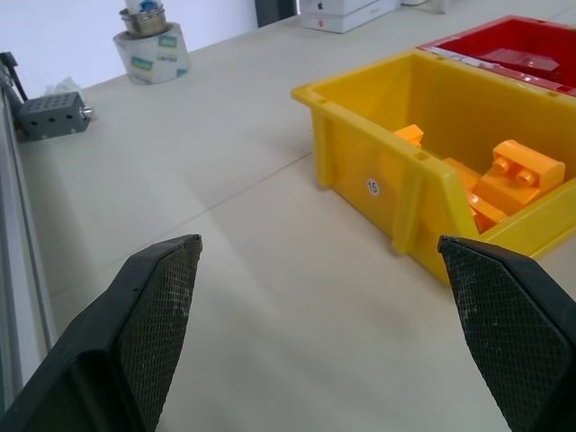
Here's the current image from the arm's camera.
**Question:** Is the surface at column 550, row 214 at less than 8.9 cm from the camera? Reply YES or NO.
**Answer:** NO

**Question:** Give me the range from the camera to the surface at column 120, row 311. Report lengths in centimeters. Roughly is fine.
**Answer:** 6 cm

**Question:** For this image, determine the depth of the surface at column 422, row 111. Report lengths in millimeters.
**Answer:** 297 mm

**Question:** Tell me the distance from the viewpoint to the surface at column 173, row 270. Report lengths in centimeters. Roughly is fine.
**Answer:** 8 cm

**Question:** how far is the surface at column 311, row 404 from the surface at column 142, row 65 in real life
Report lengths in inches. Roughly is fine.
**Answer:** 20 in

